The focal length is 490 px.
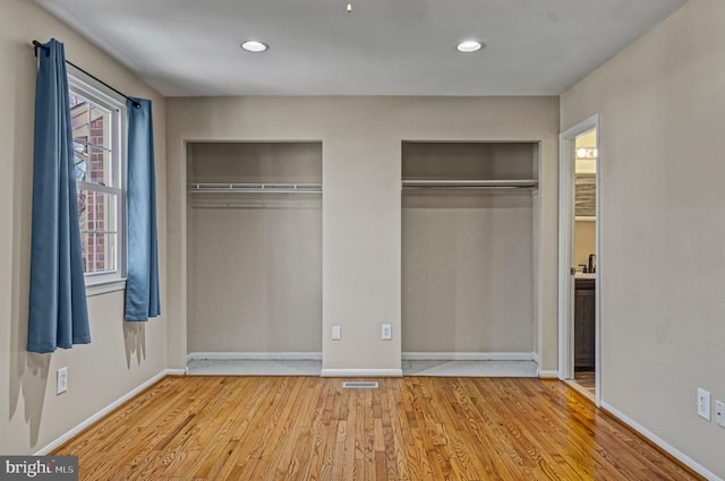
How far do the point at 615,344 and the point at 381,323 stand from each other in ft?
6.04

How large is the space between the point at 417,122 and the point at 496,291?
185 cm

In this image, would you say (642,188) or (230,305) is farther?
(230,305)

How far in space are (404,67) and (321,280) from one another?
7.30 feet

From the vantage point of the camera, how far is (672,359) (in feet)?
8.93

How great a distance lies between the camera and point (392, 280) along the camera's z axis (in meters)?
4.30

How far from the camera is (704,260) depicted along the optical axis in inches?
97.6

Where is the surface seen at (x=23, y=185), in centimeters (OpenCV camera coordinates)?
(-176, -29, 253)

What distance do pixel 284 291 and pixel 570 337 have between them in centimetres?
267

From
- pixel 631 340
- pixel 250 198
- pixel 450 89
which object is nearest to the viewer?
pixel 631 340

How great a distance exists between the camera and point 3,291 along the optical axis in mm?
2393

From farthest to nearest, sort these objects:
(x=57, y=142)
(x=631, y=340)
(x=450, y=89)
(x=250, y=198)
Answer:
(x=250, y=198)
(x=450, y=89)
(x=631, y=340)
(x=57, y=142)

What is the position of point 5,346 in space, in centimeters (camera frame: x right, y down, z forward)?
(-176, 52, 240)

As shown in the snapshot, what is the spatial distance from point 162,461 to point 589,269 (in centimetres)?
418

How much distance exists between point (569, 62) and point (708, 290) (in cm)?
185

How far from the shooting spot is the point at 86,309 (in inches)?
109

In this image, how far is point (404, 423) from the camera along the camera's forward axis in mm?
3184

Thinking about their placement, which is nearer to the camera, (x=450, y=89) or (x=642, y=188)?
(x=642, y=188)

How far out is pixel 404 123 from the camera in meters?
4.30

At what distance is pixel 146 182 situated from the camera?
3.69 meters

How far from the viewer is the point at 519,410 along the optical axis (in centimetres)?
346

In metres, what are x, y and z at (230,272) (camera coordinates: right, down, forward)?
(-1.31, 0.31, 4.84)

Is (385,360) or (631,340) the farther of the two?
(385,360)
